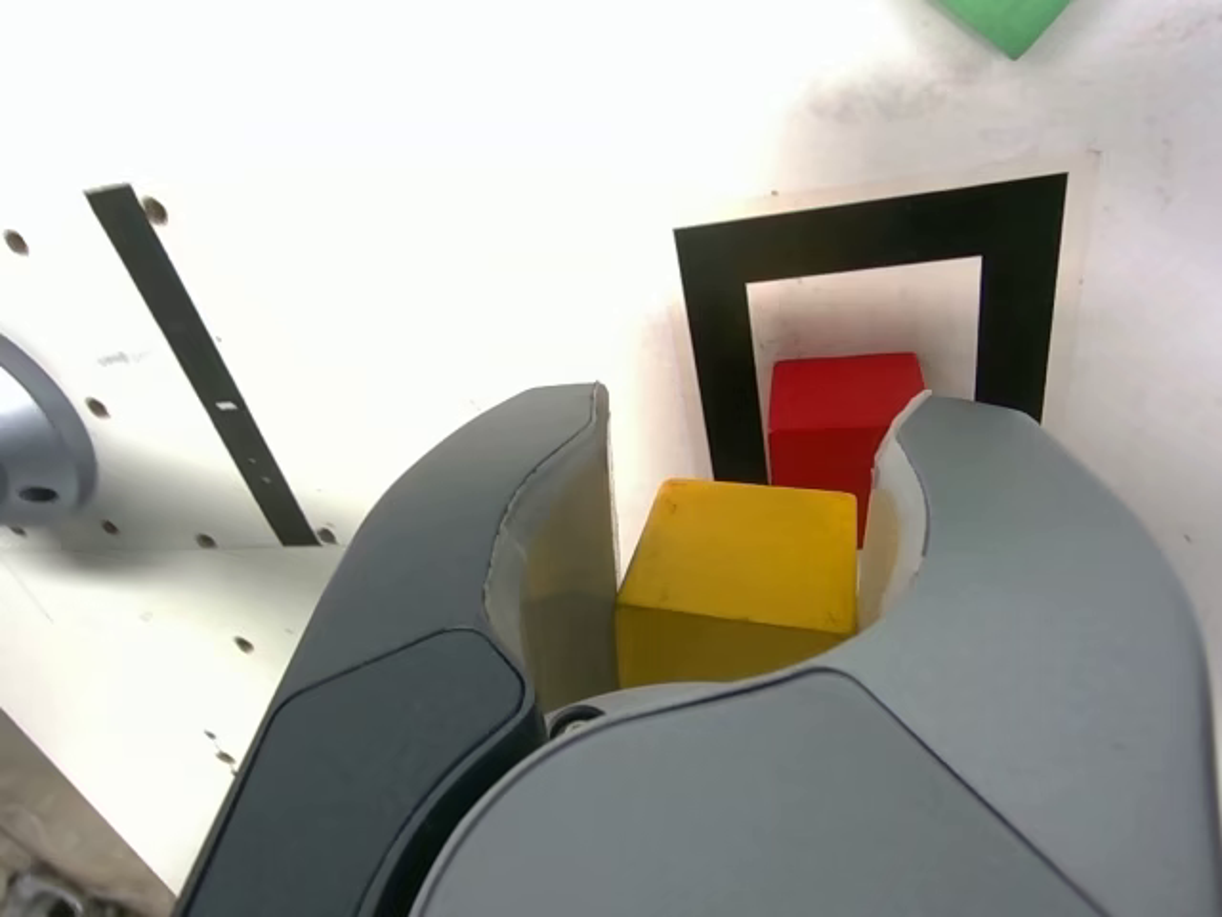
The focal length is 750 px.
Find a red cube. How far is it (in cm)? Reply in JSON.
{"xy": [833, 409], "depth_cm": 19.5}
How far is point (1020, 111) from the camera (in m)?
0.174
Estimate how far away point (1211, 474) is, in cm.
21.2
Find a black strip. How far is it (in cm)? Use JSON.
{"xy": [117, 209], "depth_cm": 24.4}
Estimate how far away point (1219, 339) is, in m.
0.192
